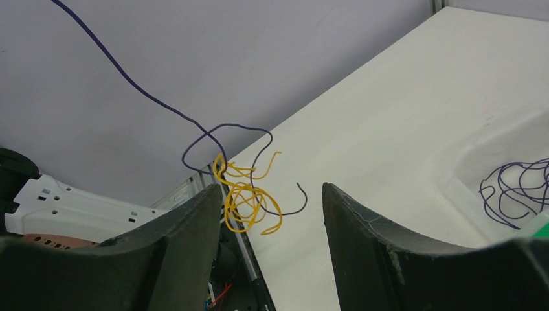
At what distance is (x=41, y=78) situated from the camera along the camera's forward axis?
1.678 ft

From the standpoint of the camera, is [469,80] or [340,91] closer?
[469,80]

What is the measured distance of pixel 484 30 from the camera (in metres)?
0.587

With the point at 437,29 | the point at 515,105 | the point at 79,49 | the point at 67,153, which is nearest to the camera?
the point at 515,105

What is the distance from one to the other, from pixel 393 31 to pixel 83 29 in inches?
27.92

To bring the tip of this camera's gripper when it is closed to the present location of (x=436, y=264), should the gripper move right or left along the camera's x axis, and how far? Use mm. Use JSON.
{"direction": "right", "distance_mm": 28}

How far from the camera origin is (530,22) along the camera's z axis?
1.783ft

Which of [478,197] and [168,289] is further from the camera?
[478,197]

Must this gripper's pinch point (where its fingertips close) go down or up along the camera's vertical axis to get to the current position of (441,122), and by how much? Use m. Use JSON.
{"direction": "up", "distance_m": 0.078}

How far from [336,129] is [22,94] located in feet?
2.009

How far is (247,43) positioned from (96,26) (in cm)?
28.7

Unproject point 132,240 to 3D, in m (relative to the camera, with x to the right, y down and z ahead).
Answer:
(-0.038, 0.023, 0.076)

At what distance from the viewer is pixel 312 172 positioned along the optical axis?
0.562 metres

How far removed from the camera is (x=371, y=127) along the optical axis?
563 millimetres

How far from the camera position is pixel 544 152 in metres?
0.385

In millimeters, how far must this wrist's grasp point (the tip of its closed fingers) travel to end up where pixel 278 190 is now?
430

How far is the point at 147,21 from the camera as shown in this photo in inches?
20.65

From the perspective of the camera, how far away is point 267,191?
588 millimetres

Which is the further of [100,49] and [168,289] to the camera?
[100,49]

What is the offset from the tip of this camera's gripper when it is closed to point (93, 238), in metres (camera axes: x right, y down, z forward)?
(-0.228, 0.087, 0.205)

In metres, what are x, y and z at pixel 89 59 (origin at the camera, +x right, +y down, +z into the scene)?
(-0.347, -0.183, 0.523)

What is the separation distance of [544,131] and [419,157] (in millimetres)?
156

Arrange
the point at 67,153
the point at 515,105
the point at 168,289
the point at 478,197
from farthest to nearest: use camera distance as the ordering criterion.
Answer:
the point at 67,153
the point at 515,105
the point at 478,197
the point at 168,289

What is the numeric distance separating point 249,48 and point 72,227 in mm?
475

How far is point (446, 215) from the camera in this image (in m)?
0.396

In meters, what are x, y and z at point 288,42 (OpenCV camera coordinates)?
(0.036, -0.265, 0.650)

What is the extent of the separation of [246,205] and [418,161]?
338 millimetres
